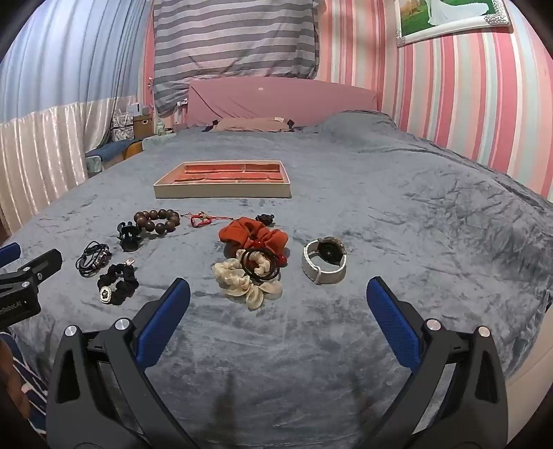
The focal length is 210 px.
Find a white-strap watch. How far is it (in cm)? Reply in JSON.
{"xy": [331, 250], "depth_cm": 30.7}
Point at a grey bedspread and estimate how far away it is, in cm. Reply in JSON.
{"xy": [306, 370], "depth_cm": 15.9}
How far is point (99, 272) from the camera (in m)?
0.235
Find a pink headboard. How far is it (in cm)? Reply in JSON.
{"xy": [308, 102], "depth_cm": 187.6}
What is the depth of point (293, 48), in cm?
161.5
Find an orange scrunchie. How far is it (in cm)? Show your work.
Location: (244, 229)
Edge pixels: (226, 226), (284, 246)
Apparent size = sqrt((284 - 226)^2 + (246 - 226)^2) = 61 px
Actual size ≈ 8.7 cm
Distance from the camera = focal length * actual size / apparent size = 210 * 8.7 / 61 = 30.0 cm
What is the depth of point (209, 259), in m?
0.289
